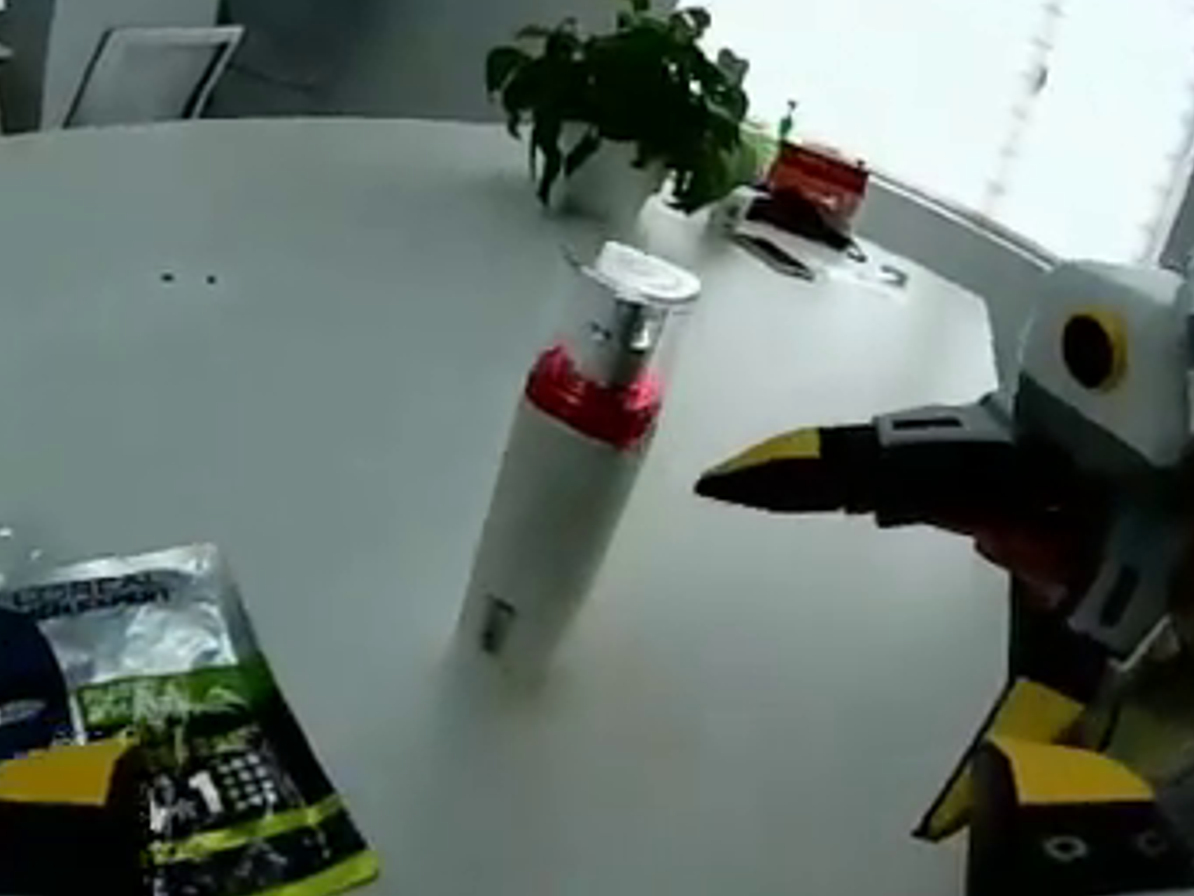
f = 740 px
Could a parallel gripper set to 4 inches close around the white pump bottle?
yes
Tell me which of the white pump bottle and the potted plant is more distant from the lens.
potted plant
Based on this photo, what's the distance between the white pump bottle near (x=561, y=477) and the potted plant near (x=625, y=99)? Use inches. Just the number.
30.2
